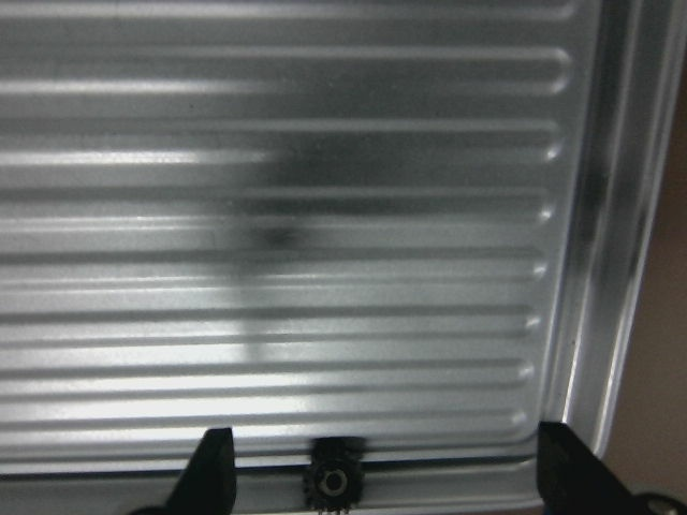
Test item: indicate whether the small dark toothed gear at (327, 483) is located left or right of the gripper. left
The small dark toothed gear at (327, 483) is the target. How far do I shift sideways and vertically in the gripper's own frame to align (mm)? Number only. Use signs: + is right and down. -18, 23
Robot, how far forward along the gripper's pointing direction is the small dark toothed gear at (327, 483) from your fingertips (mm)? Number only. 13
